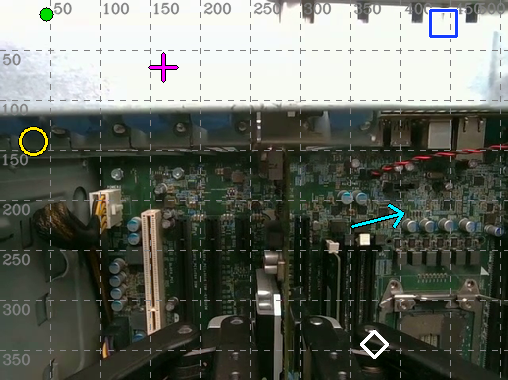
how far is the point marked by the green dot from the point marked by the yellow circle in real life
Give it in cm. about 5.8 centimetres
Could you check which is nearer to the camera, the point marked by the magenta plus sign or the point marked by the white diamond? the point marked by the magenta plus sign
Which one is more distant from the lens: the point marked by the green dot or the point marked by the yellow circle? the point marked by the yellow circle
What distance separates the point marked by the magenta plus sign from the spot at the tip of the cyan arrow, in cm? about 20.2 centimetres
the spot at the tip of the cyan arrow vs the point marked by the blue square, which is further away the spot at the tip of the cyan arrow
